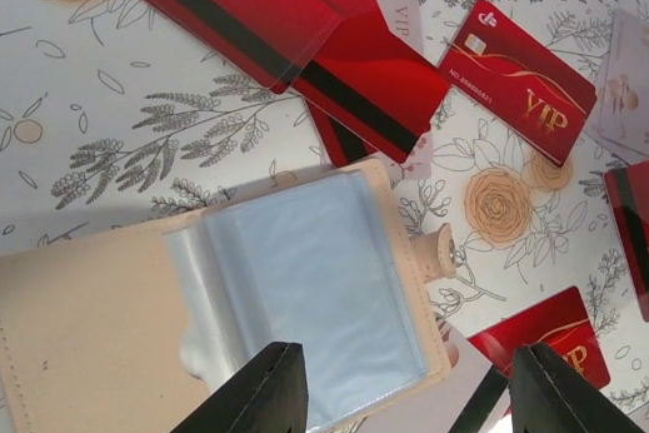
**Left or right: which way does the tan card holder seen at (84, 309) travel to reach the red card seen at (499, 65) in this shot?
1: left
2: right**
2

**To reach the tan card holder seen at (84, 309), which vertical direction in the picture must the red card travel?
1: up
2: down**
2

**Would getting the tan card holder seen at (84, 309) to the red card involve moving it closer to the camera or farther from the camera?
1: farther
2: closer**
1

